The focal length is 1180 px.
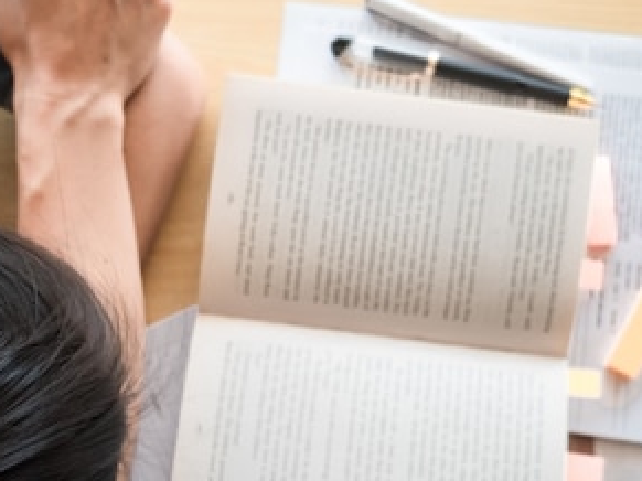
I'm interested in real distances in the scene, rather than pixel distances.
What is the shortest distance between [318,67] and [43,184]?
19 centimetres

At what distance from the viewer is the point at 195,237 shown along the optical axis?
0.71 metres

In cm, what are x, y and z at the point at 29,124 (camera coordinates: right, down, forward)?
(-16, -6, 67)

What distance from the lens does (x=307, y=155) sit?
0.68 meters

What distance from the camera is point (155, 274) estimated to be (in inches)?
27.7

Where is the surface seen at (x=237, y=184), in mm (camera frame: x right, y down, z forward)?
(-48, -32, 683)

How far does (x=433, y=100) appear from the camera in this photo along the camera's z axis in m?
0.68

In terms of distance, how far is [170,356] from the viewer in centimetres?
69

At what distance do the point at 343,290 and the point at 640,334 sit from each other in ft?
0.58

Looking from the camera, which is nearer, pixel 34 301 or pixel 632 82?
pixel 34 301

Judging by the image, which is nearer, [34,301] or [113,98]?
[34,301]

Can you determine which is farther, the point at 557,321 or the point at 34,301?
the point at 557,321

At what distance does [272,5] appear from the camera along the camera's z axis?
74 centimetres

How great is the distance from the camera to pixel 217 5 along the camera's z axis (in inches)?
29.1

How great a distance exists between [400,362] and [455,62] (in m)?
0.19

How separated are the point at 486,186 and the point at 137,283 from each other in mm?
205

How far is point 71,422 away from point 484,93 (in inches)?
14.4

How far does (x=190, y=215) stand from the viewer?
2.35ft

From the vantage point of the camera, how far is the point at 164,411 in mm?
682

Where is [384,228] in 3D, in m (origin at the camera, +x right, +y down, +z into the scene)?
(0.04, -0.01, 0.68)

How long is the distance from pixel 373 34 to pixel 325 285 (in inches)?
6.6
